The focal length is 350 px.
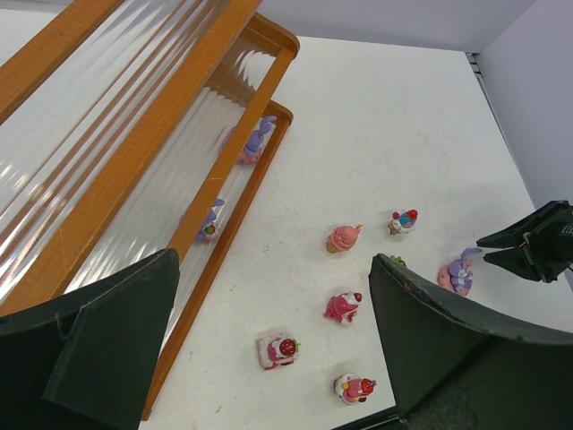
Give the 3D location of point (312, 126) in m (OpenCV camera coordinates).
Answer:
(0.051, -0.170, 0.651)

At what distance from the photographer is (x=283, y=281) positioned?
20.92 inches

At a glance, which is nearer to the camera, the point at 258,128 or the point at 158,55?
the point at 158,55

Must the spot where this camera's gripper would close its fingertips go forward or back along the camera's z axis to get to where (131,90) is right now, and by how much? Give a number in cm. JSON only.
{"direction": "forward", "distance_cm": 9.4}

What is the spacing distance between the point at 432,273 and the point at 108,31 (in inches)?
23.17

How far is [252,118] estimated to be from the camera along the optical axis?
1.405 ft

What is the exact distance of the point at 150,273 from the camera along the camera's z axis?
120 mm

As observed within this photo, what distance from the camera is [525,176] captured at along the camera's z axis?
0.830m

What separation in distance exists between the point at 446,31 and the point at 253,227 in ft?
2.273

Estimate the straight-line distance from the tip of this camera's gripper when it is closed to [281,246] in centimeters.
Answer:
40.1

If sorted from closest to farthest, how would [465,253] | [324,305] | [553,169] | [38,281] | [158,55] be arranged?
[38,281], [158,55], [324,305], [465,253], [553,169]

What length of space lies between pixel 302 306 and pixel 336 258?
0.100 metres

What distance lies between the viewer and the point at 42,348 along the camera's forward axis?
0.221 feet

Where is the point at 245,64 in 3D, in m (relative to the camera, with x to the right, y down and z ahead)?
(-0.058, -0.231, 0.527)

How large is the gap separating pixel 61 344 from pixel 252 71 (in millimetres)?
527

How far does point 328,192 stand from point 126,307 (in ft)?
1.737

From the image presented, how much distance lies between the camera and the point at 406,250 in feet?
2.045

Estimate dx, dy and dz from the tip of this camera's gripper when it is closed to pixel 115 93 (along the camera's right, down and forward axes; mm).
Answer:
(-110, -103, 89)

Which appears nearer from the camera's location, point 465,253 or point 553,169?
point 465,253

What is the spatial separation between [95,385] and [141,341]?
2.6 centimetres

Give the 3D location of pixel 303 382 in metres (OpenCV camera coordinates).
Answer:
(0.027, 0.229, 0.491)

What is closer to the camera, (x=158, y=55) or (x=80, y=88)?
(x=80, y=88)

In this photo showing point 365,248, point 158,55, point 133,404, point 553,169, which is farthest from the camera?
point 553,169

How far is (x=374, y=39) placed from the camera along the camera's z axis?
808 mm

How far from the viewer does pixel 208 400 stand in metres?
0.446

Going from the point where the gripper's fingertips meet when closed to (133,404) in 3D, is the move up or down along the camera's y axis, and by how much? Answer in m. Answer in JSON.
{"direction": "down", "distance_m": 0.040}

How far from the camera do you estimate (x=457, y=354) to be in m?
0.073
